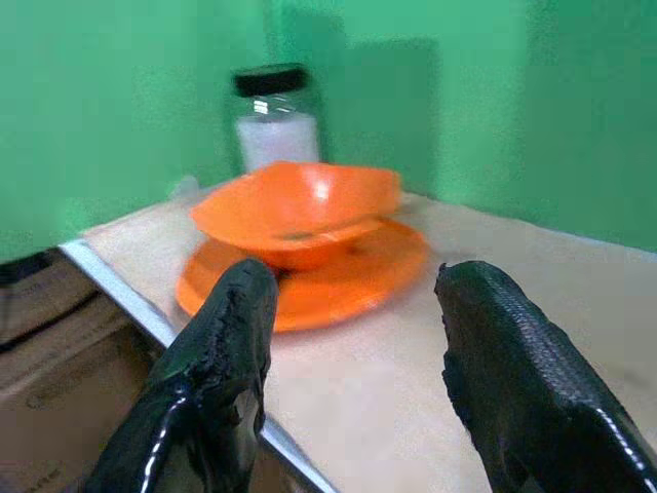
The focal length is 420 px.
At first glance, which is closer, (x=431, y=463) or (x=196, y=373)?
(x=196, y=373)

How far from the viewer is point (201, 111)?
0.533 metres

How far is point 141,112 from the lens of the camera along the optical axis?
49.4 centimetres

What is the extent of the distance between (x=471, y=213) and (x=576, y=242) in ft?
0.338

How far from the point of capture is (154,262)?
1.342 feet

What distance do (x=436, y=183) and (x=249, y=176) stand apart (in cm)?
20.3

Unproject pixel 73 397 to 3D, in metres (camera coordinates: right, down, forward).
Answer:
(-0.356, 0.213, 0.574)

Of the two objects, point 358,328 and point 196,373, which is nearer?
point 196,373

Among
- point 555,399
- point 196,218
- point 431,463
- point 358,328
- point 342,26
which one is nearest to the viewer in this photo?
point 555,399

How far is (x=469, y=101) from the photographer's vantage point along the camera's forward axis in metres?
0.399

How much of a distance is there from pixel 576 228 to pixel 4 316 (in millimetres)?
830

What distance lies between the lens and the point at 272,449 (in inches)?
8.55

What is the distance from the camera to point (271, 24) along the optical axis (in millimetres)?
550

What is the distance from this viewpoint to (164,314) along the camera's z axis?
32.8cm

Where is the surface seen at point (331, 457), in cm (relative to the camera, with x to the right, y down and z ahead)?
(0.0, 10.7, 20.9)

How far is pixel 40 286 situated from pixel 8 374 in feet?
0.743

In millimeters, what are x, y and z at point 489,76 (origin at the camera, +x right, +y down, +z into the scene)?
(145, -152, 377)

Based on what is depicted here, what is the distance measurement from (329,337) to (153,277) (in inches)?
7.55

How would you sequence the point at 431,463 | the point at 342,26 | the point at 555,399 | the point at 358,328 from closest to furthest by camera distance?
the point at 555,399, the point at 431,463, the point at 358,328, the point at 342,26

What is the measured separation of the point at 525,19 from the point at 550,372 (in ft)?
1.198

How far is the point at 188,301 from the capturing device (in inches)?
12.70

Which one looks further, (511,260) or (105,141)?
(105,141)

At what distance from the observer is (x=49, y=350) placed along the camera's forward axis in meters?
0.583
